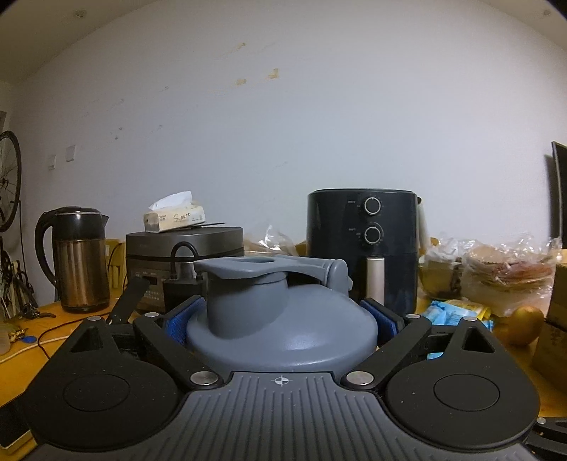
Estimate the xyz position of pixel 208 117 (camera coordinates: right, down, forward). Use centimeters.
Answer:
(-29.7, -50.2, 97.2)

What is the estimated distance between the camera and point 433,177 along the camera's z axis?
0.873m

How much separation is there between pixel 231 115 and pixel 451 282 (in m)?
0.965

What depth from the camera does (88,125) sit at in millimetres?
1059

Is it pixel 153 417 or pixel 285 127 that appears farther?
pixel 285 127

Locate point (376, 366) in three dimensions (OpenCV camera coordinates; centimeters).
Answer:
(2.8, 3.7, 6.6)

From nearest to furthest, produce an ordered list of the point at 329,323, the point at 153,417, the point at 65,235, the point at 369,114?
1. the point at 153,417
2. the point at 329,323
3. the point at 65,235
4. the point at 369,114

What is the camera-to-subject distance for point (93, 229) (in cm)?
54.1

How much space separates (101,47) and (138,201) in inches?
45.17

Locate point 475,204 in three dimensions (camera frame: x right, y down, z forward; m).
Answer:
(0.795, -0.142, 0.853)

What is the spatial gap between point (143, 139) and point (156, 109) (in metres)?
0.148

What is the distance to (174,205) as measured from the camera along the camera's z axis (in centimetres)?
55.4

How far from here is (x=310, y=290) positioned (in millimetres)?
101

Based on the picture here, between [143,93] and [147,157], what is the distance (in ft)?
1.143

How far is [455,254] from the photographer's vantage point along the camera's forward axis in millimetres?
567

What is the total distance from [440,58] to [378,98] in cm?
43.3

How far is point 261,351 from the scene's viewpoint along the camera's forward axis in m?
0.082

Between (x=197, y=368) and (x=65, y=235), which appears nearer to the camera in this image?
(x=197, y=368)

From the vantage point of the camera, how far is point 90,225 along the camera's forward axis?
0.534 m

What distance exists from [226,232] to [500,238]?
3.619ft

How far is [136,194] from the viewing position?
1.039 metres

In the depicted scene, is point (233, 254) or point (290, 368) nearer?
point (290, 368)

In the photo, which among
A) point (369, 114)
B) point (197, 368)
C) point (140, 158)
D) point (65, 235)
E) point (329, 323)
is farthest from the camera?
point (140, 158)
